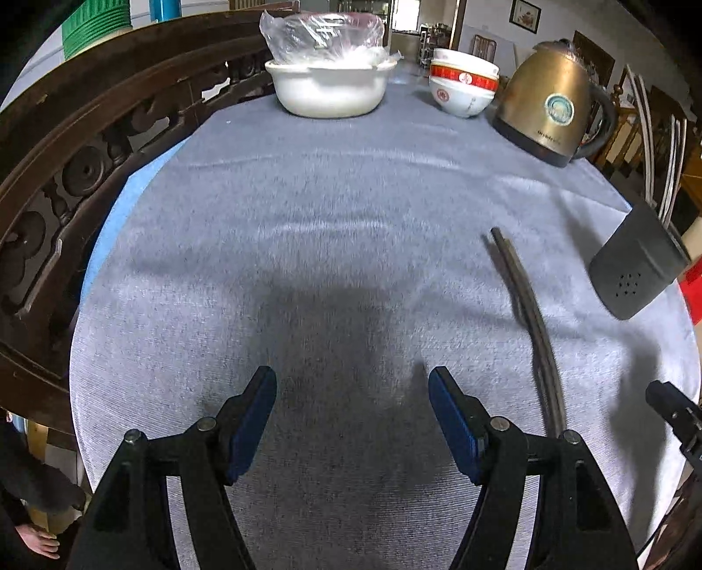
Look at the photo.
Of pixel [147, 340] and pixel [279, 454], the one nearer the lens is pixel [279, 454].
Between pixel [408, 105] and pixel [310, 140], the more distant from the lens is pixel [408, 105].
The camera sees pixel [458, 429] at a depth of 78 millimetres.
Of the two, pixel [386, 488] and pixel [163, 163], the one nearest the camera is pixel [386, 488].
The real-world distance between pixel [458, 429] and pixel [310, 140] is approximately 296 millimetres.
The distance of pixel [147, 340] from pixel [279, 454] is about 108 millimetres.
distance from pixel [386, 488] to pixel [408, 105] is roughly 484 millimetres
